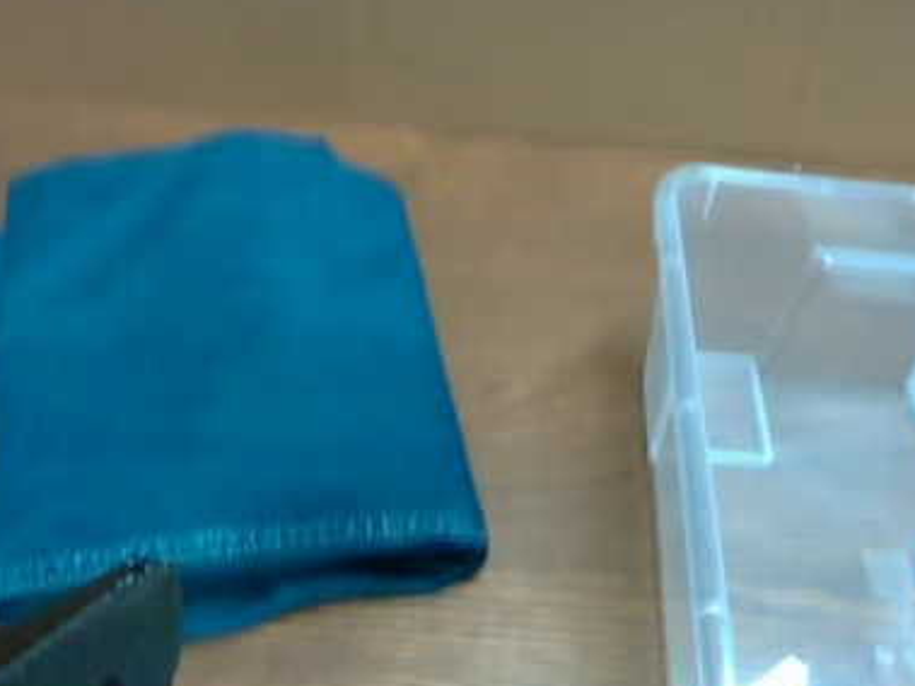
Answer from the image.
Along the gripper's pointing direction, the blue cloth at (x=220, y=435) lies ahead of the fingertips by 230 mm.
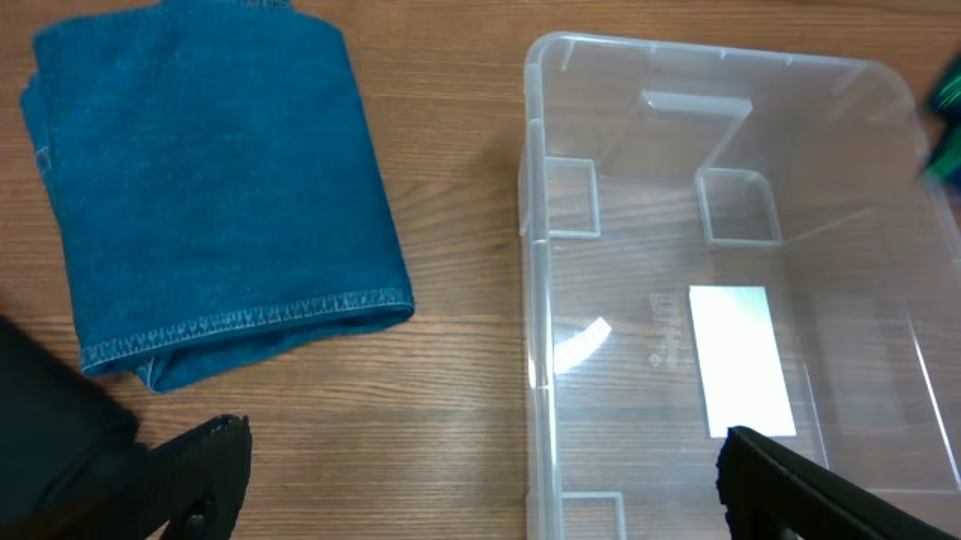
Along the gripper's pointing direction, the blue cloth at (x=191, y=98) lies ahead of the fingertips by 312 mm.
